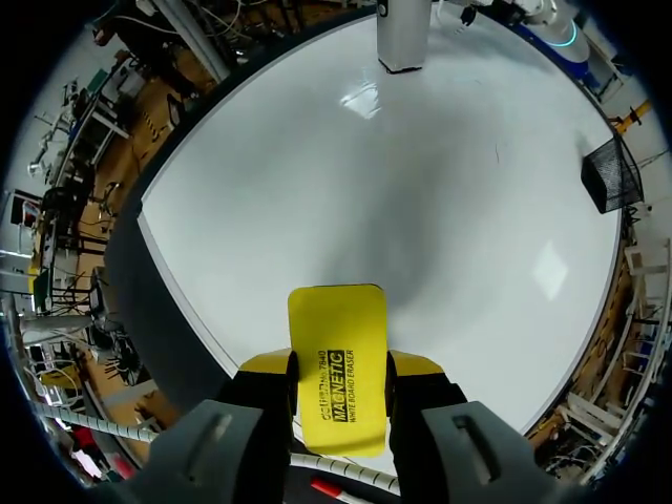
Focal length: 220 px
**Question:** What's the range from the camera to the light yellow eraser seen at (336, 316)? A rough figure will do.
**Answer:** 98 millimeters.

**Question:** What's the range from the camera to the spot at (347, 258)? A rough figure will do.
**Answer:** 175 millimeters.

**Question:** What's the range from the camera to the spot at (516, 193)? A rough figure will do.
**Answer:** 164 millimeters.

